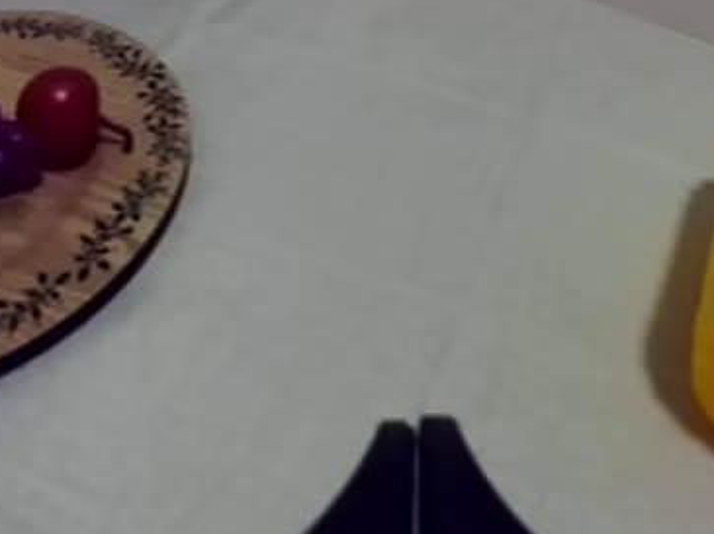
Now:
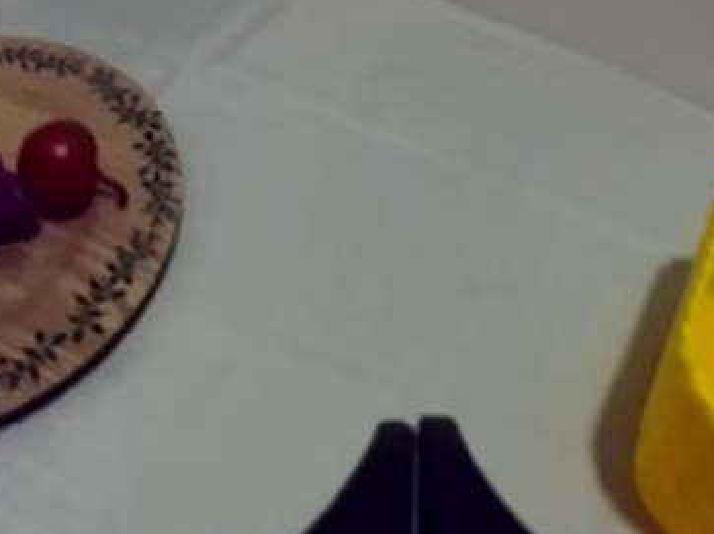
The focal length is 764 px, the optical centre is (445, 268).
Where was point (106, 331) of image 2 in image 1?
[113, 266]
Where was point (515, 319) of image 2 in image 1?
[548, 241]
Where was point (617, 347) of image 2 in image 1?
[657, 264]
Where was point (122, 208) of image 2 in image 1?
[127, 152]
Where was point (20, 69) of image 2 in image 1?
[17, 38]
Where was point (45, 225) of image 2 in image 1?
[47, 176]
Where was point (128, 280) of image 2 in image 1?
[135, 217]
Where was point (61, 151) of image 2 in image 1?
[61, 96]
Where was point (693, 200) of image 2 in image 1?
out of view
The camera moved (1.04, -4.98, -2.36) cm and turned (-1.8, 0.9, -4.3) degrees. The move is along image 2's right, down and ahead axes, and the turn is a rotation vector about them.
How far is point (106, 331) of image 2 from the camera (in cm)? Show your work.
In image 1: (113, 266)
Lens distortion: too large to triangulate
Depth by eye ~ 32.9 cm
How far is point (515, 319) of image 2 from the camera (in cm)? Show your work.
In image 1: (548, 241)
Lens distortion: small
Without the rotation = (548, 241) rotated by (1.8, -0.9, 4.3) degrees = (539, 224)
Shift in y = 224 - 319 = -95 px
Pixels from centre = 224 - 268 = -44 px
Depth = (focal length * move down - pixels from centre * move ahead) / shift = (764 * (-4.98) - (-44) * (-2.36)) / (-95) = (-3804.72 - 103.84) / (-95) = -3908.56 / (-95) = 41.1 cm
